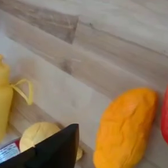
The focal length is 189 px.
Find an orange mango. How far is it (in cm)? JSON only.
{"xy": [126, 133], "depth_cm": 19.0}
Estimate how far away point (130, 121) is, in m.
0.19
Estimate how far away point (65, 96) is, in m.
0.30
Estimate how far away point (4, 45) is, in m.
0.38
